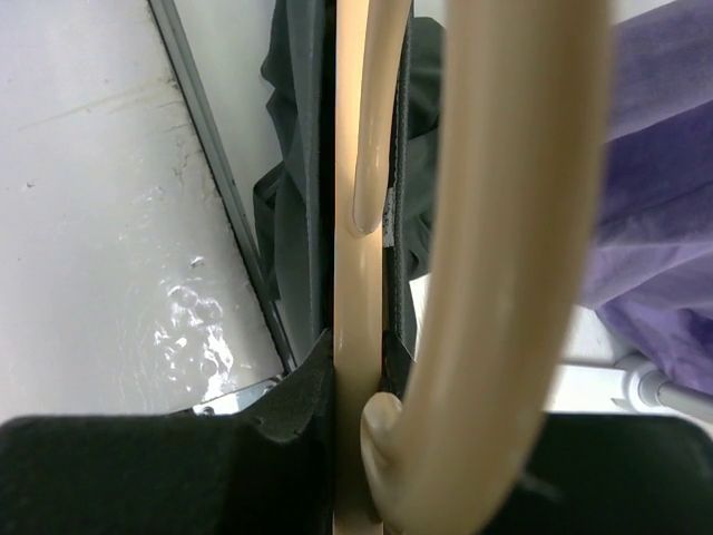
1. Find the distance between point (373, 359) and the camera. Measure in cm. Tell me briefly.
The depth of point (373, 359) is 10.6 centimeters.
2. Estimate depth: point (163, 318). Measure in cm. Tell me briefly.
Relative to the camera, point (163, 318) sits at a depth of 39.6 centimeters.
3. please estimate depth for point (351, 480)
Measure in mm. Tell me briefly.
Relative to the camera, point (351, 480) sits at a depth of 100 millimeters.
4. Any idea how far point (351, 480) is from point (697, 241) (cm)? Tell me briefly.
Measured in 3D, the distance from point (351, 480) to point (697, 241) is 20.6 centimeters.
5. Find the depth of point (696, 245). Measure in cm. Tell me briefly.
The distance between the lens and point (696, 245) is 23.2 centimeters.
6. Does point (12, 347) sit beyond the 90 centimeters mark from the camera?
No
